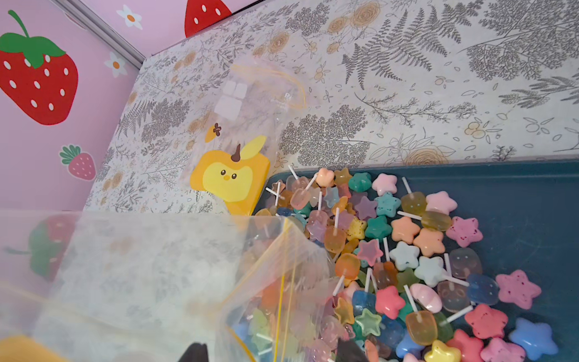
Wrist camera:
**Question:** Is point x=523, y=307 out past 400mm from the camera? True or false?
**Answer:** False.

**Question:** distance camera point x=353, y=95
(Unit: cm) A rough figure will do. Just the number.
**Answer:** 37

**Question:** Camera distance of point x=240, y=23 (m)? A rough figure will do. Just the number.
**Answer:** 0.59

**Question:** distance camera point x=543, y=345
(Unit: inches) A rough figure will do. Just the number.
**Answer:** 7

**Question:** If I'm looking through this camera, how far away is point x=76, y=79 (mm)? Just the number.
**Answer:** 698

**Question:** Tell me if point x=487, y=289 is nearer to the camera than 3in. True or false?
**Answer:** False.

